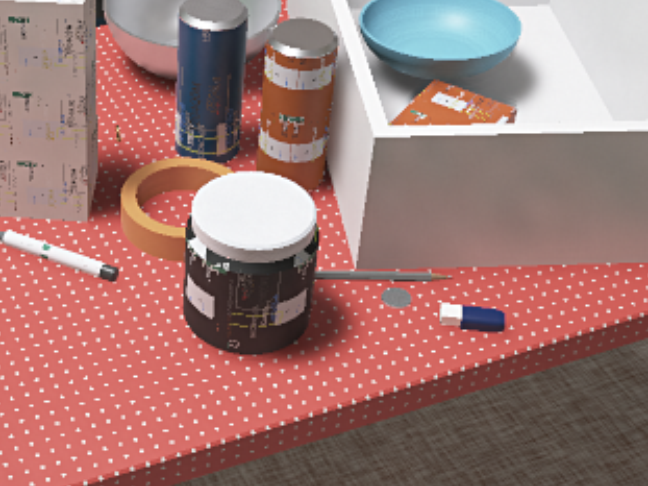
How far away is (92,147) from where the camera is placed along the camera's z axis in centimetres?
102.0

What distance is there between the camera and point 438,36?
1.231m

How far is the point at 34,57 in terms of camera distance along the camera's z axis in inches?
36.44

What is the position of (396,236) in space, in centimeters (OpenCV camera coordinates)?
(5.1, -0.5, 99.4)

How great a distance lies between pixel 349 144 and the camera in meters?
1.019

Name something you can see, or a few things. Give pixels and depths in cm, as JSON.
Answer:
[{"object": "can", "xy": [211, 76], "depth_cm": 103.0}, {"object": "plug", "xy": [474, 318], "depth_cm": 96.4}, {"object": "box", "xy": [40, 84], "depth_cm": 94.0}, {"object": "marker", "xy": [57, 255], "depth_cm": 97.4}]

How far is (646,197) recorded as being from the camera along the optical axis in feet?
3.299

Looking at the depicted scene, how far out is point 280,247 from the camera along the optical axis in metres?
0.871

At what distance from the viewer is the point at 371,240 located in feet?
3.258

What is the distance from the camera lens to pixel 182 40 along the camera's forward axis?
1.024 meters
